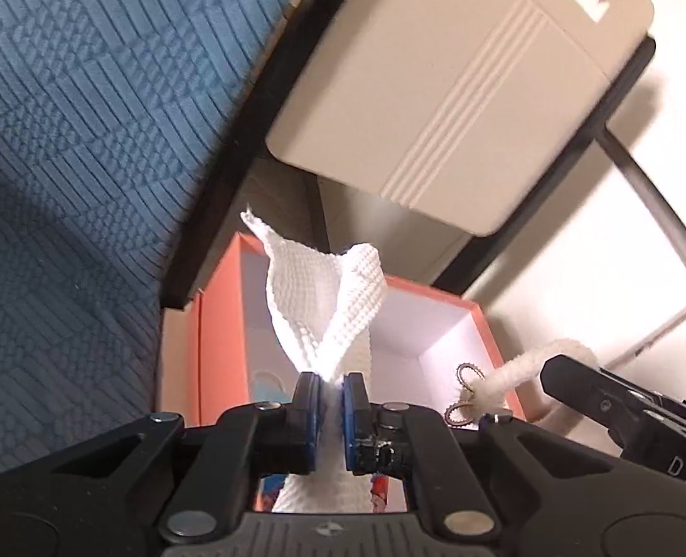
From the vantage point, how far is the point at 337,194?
122.6 centimetres

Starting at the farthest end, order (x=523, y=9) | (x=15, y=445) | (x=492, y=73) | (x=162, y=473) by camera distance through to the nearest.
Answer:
(x=492, y=73) > (x=523, y=9) > (x=15, y=445) > (x=162, y=473)

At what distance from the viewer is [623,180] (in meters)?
0.53

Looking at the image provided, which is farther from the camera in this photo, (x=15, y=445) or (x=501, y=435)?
(x=15, y=445)

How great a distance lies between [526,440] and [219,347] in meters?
0.31

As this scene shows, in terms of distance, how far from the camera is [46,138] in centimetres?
31.9

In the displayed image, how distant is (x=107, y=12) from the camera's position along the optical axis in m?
0.27

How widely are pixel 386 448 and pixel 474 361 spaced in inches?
18.14

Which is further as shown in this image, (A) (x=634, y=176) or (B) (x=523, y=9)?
(A) (x=634, y=176)

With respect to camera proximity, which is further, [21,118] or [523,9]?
[523,9]

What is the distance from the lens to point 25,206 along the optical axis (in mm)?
357

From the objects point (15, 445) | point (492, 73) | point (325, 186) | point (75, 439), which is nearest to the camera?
point (15, 445)

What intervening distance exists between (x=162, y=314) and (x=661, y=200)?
1.981ft

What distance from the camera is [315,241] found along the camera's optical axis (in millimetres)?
1229

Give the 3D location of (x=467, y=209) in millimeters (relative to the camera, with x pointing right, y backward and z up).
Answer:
(135, -496, 75)

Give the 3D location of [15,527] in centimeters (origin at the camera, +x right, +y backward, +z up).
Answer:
(-4.7, -4.9, -3.6)

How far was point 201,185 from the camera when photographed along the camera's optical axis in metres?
0.38

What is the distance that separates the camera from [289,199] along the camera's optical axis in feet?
4.24

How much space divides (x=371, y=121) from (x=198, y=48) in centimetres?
15.9

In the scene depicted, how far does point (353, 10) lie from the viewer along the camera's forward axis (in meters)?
0.31

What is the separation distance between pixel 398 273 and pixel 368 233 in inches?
6.79

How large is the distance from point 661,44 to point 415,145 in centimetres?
46.3

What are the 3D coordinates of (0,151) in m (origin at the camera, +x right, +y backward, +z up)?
(-0.290, -0.314, 0.108)
